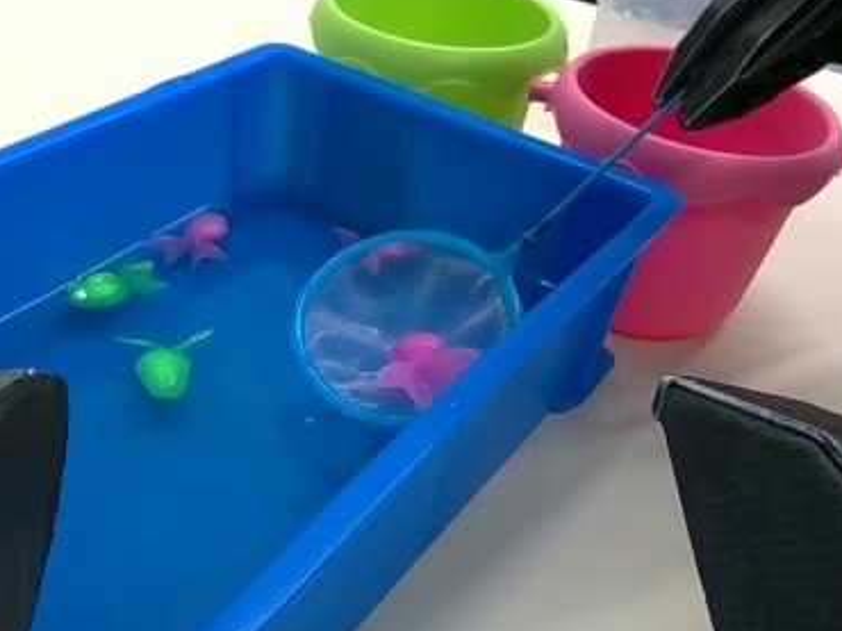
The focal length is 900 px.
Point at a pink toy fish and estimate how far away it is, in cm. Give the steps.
Location: (203, 233)
Edge pixels: (156, 246), (223, 235)
Size in pixels = √((223 − 156)² + (246 − 235)²) = 68 px
Real size ≈ 3.0 cm
Distance from the camera = focal length × real size ÷ size in pixels = 900 × 3.0 ÷ 68 = 39.7 cm
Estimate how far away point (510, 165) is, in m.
0.337
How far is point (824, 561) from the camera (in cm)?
7.1
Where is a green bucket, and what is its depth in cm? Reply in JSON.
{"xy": [447, 12], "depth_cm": 44.8}
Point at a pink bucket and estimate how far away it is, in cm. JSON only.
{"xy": [740, 171], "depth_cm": 29.7}
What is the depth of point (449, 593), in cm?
27.2
